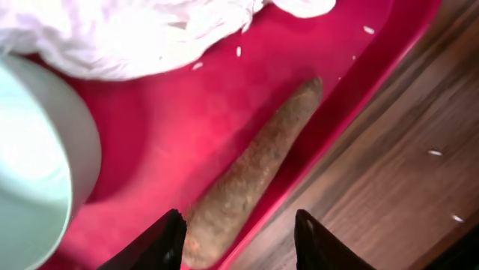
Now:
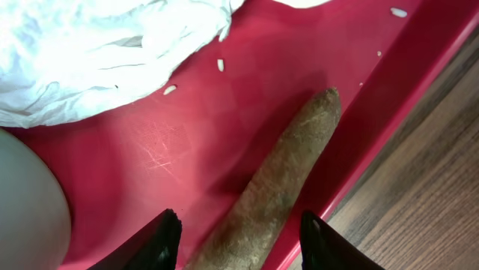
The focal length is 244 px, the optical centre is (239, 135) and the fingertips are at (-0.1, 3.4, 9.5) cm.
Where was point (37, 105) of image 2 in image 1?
[100, 62]
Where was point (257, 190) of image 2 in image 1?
[256, 146]
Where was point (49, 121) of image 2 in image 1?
[104, 76]
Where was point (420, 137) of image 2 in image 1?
[380, 125]
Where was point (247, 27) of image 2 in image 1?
[262, 27]
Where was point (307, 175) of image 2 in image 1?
[294, 138]
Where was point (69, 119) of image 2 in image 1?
[119, 77]
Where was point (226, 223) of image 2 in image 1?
[229, 171]
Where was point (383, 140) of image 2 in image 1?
[351, 117]
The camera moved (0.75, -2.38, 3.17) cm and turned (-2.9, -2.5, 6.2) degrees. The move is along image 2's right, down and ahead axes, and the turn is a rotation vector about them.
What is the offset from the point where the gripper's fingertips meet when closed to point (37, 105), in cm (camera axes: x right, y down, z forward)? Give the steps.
In image 1: (100, 62)
Lens distortion: small
Without the rotation = (100, 62) rotated by (2.9, 2.5, -6.2) degrees = (104, 65)
Disparity in x = 104 - 37 = 67 px
Pixels from centre = 104 - 239 = -135 px
Depth = (focal length × move right - pixels from centre × move ahead) / disparity = (244 × 0.75 - (-135) × 3.17) / 67 = (183 - (-427.95)) / 67 = 610.95 / 67 = 9.1 cm
Right of the camera ≈ -7.7 cm
Down from the camera ≈ -1.2 cm
Offset = (right, down, depth) - fingertips = (-7.7, -1.2, 9.1) - (-0.1, 3.4, 9.5) = (-7.6, -4.6, -0.4) cm
Would closing now pinch that exact spot? no
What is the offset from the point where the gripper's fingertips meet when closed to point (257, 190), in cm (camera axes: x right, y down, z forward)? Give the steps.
In image 1: (256, 146)
Lens distortion: small
Without the rotation = (256, 146) rotated by (2.9, 2.5, -6.2) degrees = (267, 131)
Disparity in y = 131 - 190 = -59 px
Pixels from centre = 131 - 135 = -4 px
Depth = (focal length × move down - pixels from centre × move ahead) / disparity = (244 × (-2.38) - (-4) × 3.17) / (-59) = (-580.72 - (-12.68)) / (-59) = -568.04 / (-59) = 9.6 cm
Right of the camera = (x - centre x) × depth / focal length = (257 - 239) × 9.6 / 244 = 0.7 cm
Down from the camera = (y - centre y) × depth / focal length = (190 - 135) × 9.6 / 244 = 2.2 cm
Offset = (right, down, depth) - fingertips = (0.7, 2.2, 9.6) - (-0.1, 3.4, 9.5) = (0.8, -1.2, 0.1) cm
Would closing now pinch that exact spot? maybe
